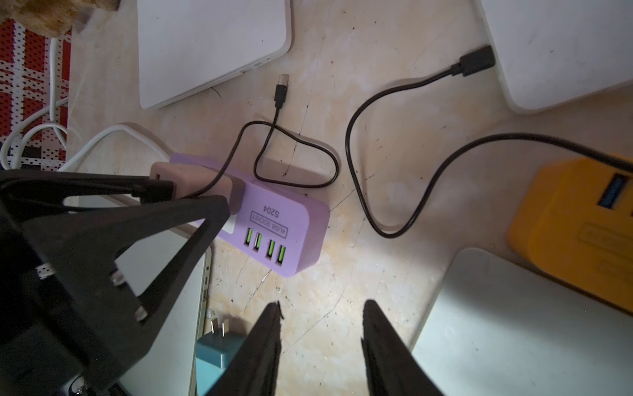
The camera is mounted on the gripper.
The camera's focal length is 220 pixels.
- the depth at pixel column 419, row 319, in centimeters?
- Close to 14.0 cm.
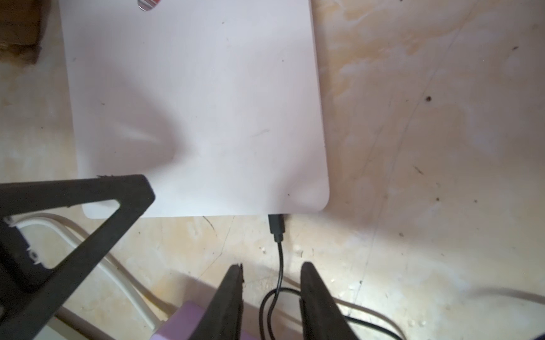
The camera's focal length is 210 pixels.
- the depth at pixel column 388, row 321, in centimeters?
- Close to 12.6 cm.
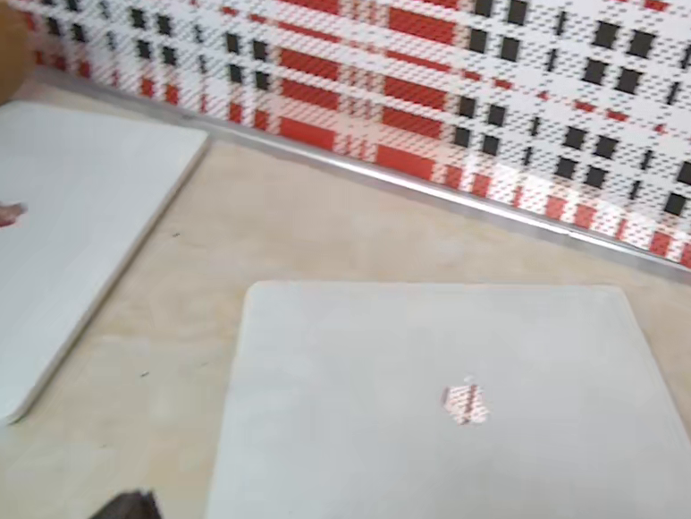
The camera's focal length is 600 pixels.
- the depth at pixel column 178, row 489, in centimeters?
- Close to 38.3 cm.
